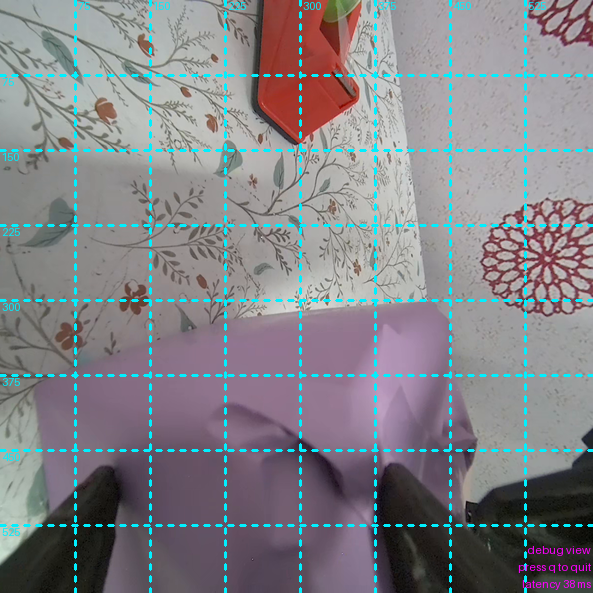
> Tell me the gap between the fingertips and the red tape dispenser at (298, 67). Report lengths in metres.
0.256
